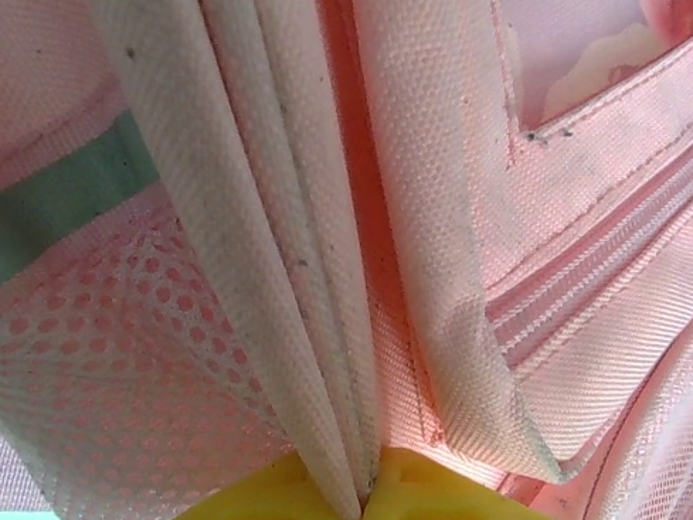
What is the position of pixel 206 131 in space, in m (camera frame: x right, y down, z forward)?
(-0.016, -0.015, 0.065)

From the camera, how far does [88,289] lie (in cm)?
9.2

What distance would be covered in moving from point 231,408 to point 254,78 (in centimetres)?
5.2

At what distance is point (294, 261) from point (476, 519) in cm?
4.0

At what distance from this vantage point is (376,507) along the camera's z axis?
0.230 ft

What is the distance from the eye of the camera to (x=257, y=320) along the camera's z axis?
7.2cm

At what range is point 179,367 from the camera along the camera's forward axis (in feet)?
0.301

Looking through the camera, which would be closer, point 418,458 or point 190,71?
point 190,71

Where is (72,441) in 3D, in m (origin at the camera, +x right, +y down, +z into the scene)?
(-0.044, 0.029, 0.089)

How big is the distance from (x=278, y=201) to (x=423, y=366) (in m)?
0.047

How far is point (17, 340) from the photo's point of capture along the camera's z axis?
0.289 feet

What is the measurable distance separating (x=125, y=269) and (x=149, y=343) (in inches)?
0.50

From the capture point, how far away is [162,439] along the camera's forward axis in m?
0.090

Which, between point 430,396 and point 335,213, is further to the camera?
point 430,396

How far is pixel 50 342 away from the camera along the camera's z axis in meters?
0.089

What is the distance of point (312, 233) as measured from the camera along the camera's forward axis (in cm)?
7.4

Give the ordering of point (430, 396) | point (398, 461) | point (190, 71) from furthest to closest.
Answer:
1. point (430, 396)
2. point (398, 461)
3. point (190, 71)

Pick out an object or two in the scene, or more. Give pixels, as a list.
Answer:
- mesh side pocket (138,357)
